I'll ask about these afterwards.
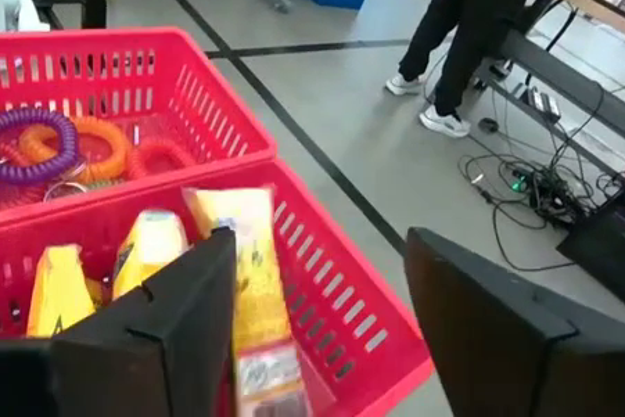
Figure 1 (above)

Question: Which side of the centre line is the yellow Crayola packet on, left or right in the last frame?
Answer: left

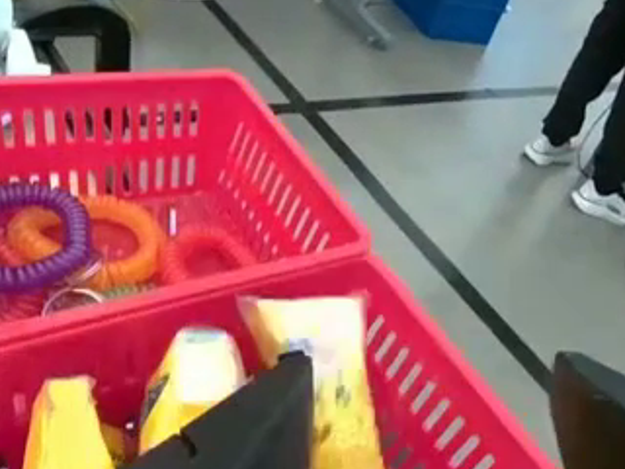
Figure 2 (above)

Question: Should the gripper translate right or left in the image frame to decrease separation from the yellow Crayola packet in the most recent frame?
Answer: left

